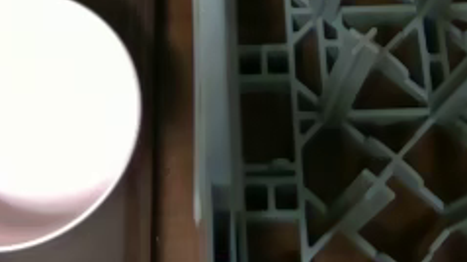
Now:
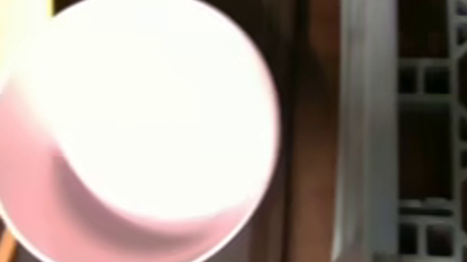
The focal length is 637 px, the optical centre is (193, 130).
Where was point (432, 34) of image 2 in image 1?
[274, 24]
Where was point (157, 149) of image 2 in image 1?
[36, 137]
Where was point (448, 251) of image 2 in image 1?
[294, 205]
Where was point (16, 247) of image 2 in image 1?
out of view
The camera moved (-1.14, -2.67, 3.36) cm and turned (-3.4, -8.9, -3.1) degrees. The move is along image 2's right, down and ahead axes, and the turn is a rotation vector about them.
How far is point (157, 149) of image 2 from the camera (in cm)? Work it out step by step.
Same point in image 1: (36, 137)
Lens distortion: small
Without the rotation = (36, 137) rotated by (3.4, 8.9, 3.1) degrees = (139, 94)
Disparity in y = 94 - 149 = -55 px
Pixels from centre = 94 - 130 = -36 px
Depth = (focal length * move down - pixels from centre * move ahead) / disparity = (637 * (-2.67) - (-36) * 3.36) / (-55) = (-1700.79 - (-120.96)) / (-55) = -1579.83 / (-55) = 28.7 cm
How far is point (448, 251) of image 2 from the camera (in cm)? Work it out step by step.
Same point in image 1: (294, 205)
Lens distortion: small
Without the rotation = (294, 205) rotated by (3.4, 8.9, 3.1) degrees = (395, 177)
Disparity in y = 177 - 251 = -74 px
Pixels from centre = 177 - 130 = 47 px
Depth = (focal length * move down - pixels from centre * move ahead) / disparity = (637 * (-2.67) - 47 * 3.36) / (-74) = (-1700.79 - 157.92) / (-74) = -1858.71 / (-74) = 25.1 cm
